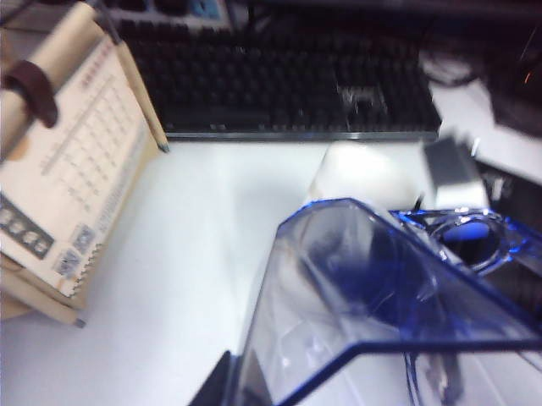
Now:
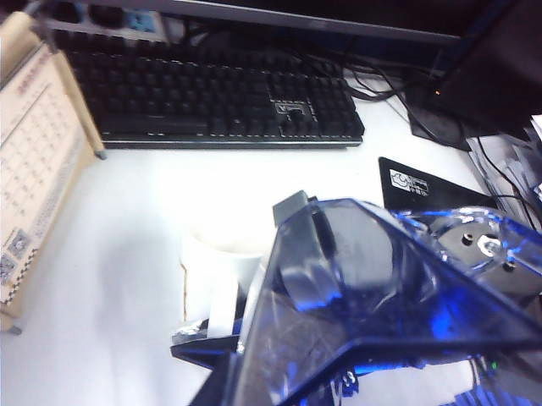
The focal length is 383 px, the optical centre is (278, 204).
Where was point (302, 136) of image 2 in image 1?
[371, 128]
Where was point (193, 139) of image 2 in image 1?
[255, 132]
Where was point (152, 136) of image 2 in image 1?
[215, 129]
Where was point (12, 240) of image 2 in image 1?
[76, 235]
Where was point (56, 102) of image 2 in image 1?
[119, 95]
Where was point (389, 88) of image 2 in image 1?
[470, 71]
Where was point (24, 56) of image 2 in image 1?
[87, 48]
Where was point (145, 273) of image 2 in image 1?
[204, 270]
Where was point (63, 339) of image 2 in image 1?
[124, 334]
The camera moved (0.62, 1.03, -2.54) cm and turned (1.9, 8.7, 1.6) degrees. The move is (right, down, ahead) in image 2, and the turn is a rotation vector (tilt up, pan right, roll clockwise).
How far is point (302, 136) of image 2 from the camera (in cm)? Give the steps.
Same point in image 1: (371, 128)
Lens distortion: small
Without the rotation = (371, 128) rotated by (-1.9, -8.7, -1.6) degrees = (309, 141)
Parallax in x = 309 - 302 = 7 px, too small to triangulate
Estimated depth ≈ 51.8 cm
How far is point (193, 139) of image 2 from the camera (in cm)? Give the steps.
Same point in image 1: (255, 132)
Lens distortion: small
Without the rotation = (255, 132) rotated by (-1.9, -8.7, -1.6) degrees = (194, 145)
Parallax in y = 145 - 139 = 6 px, too small to triangulate
Estimated depth ≈ 44.7 cm
